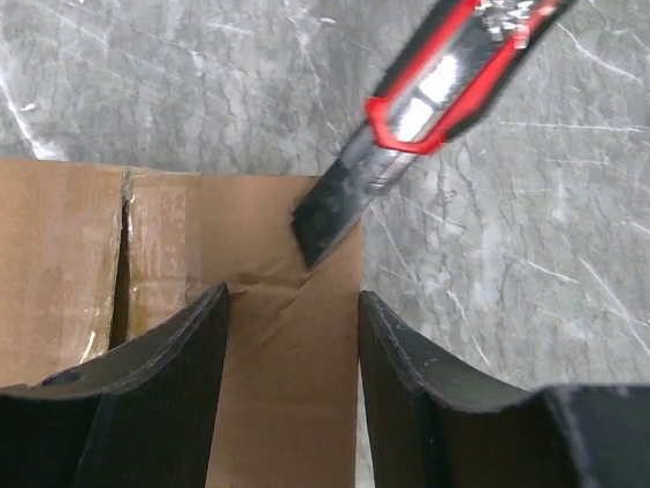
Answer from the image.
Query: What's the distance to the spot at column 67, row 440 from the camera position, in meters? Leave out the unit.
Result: 0.051
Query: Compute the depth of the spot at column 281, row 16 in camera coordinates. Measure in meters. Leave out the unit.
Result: 0.281
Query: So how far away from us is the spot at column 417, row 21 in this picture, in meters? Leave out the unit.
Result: 0.286
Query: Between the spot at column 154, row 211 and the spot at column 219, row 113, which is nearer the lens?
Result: spot at column 154, row 211
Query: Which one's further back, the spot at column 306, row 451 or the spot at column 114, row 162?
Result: spot at column 114, row 162
